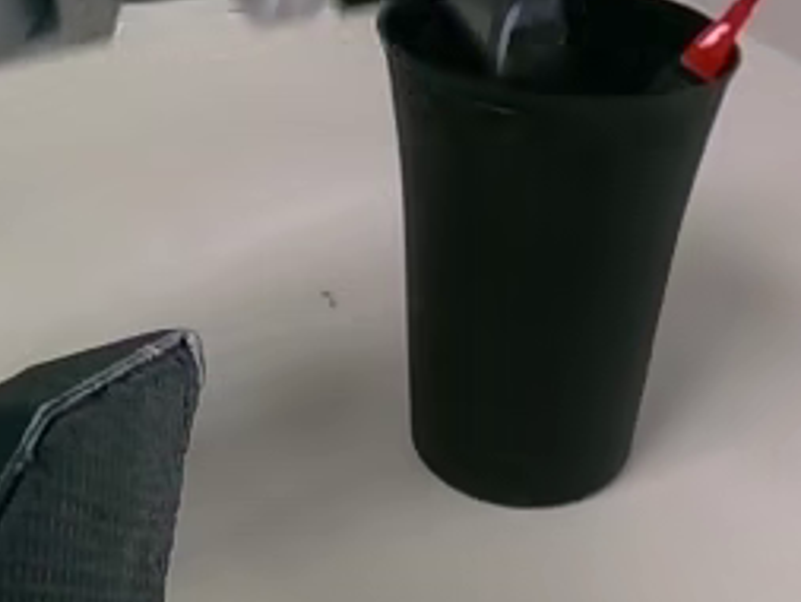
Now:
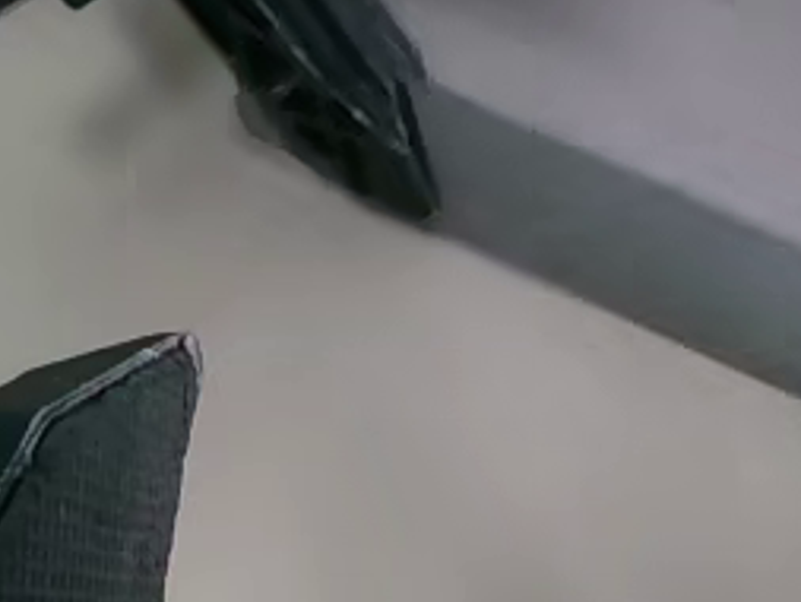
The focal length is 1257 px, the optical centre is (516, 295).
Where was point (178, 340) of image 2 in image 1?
on the gripper
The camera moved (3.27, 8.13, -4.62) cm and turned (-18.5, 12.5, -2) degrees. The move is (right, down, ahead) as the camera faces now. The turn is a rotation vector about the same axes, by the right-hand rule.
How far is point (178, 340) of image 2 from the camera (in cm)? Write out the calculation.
Match in image 1: it moves with the camera, so can't triangulate
Depth by eye ≈ 9.8 cm
